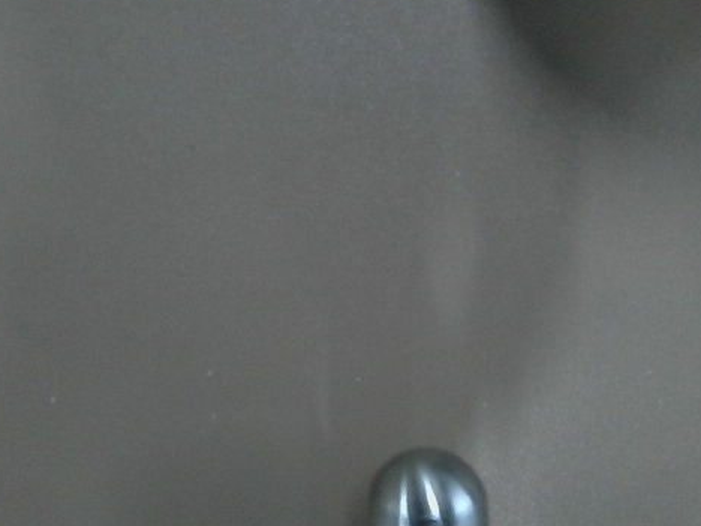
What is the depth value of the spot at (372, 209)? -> 17.0 centimeters.
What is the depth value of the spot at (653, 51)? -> 16.5 centimeters.
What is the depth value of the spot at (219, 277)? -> 17.2 centimeters.
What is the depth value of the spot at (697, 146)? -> 16.9 centimeters.
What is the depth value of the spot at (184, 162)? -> 16.8 centimeters.
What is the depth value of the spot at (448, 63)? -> 16.5 centimeters.
